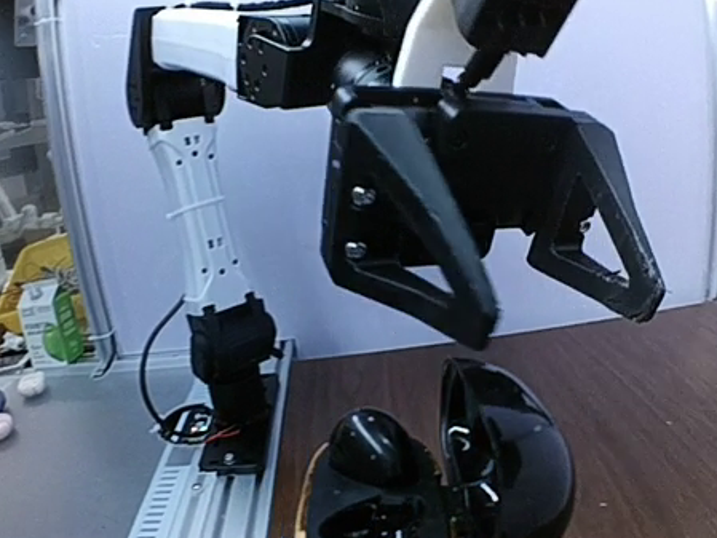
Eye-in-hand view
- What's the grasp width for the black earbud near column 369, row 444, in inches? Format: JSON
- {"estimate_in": 0.6}
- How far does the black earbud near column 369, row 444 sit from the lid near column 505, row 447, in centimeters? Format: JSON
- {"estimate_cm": 2.2}
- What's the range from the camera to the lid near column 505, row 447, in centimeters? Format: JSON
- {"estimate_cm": 8.2}
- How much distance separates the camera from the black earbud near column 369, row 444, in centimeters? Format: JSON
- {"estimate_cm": 8.7}
